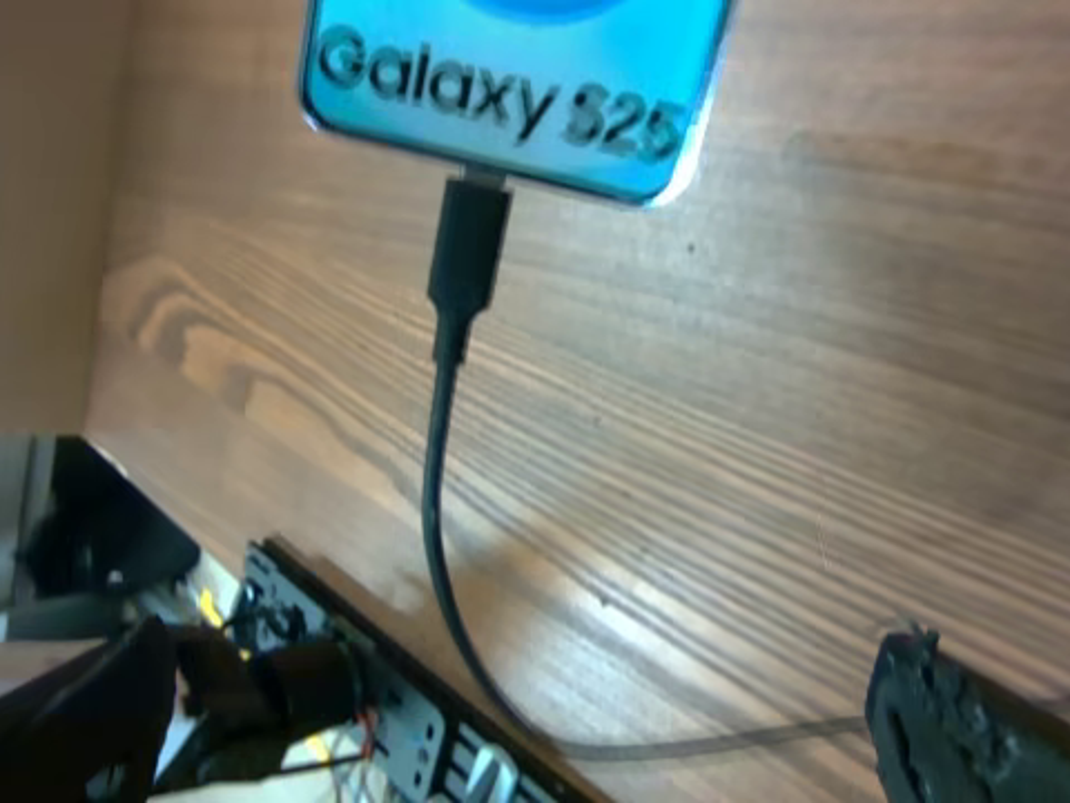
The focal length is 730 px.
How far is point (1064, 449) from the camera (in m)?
0.264
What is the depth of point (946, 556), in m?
0.288
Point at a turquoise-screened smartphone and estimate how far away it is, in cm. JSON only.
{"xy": [547, 90], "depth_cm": 12.1}
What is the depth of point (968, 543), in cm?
28.3
